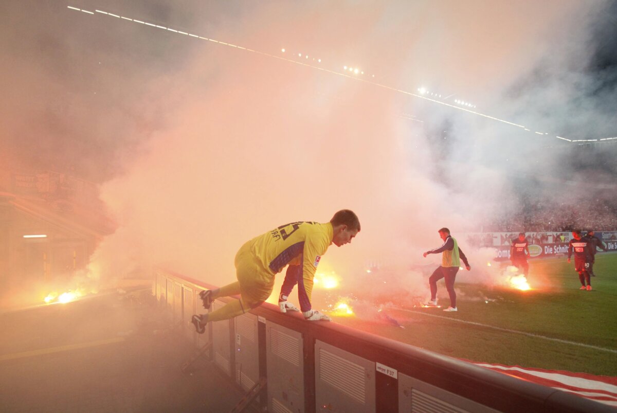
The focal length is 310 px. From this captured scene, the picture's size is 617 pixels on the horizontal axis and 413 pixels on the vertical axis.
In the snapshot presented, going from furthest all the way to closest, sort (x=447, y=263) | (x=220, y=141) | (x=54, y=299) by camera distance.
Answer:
(x=220, y=141) > (x=54, y=299) > (x=447, y=263)

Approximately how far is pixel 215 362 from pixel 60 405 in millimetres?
1343

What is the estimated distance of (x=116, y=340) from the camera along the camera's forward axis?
4430mm

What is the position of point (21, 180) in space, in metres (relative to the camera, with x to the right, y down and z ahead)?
(-11.23, -1.03, 12.02)

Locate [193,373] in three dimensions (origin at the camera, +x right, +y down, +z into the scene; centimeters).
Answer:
(-125, 181, 334)

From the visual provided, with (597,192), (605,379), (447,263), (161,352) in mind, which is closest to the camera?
(605,379)

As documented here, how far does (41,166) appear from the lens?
12633 millimetres

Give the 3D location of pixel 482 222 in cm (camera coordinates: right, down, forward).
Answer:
(858, 81, 1514)

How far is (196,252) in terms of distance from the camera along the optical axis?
9.27m

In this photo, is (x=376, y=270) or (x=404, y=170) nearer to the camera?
(x=376, y=270)

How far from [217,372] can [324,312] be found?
2414 mm

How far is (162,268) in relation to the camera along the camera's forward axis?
6.15 meters

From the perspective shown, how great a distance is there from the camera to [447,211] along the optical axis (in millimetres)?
12602

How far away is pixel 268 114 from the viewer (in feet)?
34.5

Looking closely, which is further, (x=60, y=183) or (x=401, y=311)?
(x=60, y=183)

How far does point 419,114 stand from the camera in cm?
1560

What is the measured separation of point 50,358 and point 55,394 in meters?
1.23

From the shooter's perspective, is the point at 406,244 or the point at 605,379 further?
the point at 406,244

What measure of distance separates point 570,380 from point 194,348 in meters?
3.99

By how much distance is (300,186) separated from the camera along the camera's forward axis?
1042 cm

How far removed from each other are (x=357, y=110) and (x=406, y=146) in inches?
99.1

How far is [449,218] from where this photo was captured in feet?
41.3

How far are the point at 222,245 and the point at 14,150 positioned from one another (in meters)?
9.48
